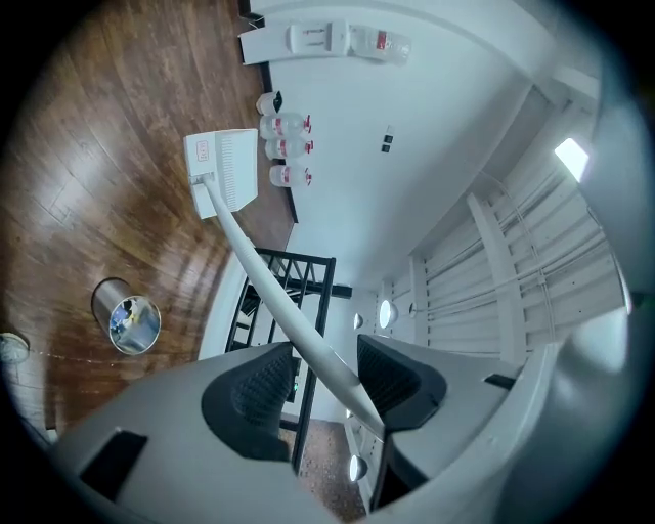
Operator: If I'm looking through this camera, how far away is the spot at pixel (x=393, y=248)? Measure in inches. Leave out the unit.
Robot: 134.4
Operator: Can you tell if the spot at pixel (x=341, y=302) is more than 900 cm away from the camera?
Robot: Nope.
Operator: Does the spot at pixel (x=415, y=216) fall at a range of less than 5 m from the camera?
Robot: Yep.
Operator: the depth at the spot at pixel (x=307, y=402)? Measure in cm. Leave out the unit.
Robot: 94.5
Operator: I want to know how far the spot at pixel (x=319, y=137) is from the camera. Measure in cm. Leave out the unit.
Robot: 157.6
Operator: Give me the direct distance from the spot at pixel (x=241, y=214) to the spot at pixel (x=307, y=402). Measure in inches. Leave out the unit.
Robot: 69.7
